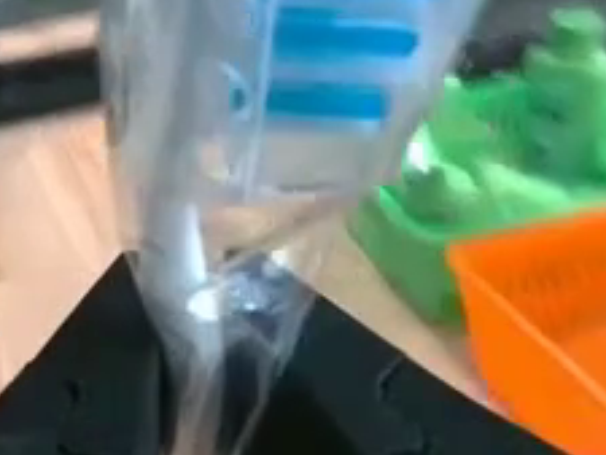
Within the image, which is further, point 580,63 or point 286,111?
point 580,63

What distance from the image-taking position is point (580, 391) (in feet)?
0.98

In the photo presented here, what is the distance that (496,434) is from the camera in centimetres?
6.8

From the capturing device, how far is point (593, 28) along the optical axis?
0.44 meters

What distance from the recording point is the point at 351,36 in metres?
0.07

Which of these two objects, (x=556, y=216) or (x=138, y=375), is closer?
(x=138, y=375)

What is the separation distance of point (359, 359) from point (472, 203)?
29.3 centimetres

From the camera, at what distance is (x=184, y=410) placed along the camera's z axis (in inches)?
3.20

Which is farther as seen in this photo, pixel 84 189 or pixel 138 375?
pixel 84 189

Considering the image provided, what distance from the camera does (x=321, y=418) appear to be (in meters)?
0.07

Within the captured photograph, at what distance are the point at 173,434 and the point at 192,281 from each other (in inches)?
0.59

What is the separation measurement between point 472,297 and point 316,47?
281mm

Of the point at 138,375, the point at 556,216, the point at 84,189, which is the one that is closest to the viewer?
the point at 138,375

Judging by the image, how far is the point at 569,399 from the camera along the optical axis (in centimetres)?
30.9

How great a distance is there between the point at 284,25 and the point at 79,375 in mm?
33

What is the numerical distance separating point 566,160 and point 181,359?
407mm

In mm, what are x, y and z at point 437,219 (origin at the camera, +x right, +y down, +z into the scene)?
(51, -4, 363)

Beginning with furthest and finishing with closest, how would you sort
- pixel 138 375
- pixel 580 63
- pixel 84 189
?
pixel 84 189
pixel 580 63
pixel 138 375

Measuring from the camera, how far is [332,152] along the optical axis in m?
0.08

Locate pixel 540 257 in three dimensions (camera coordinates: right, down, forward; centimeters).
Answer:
(8.9, 1.0, 36.5)

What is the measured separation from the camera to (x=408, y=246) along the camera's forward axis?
380mm

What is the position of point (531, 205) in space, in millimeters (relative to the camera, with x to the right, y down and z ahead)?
(88, -10, 374)
